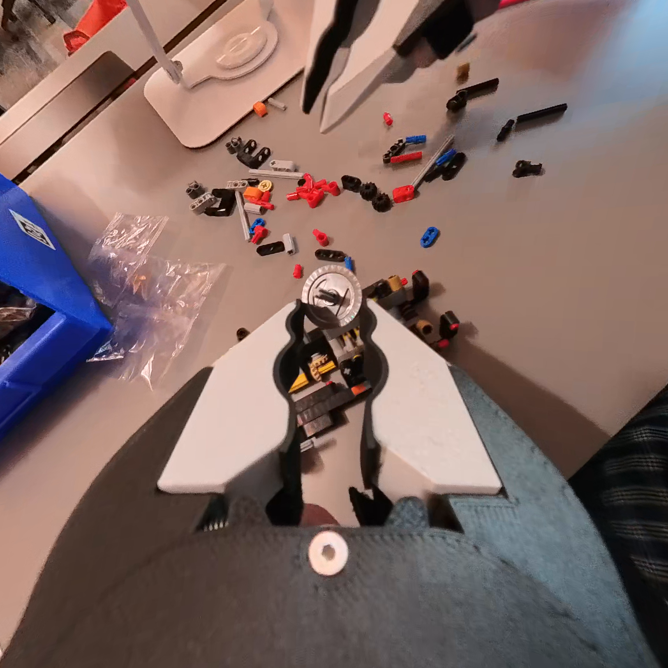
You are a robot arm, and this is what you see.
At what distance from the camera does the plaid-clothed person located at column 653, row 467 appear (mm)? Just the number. 195
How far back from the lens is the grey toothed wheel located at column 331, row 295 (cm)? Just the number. 14
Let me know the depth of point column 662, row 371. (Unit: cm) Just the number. 16
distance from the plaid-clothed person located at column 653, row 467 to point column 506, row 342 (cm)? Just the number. 12
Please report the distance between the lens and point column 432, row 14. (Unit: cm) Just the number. 15
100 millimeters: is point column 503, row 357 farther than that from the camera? yes
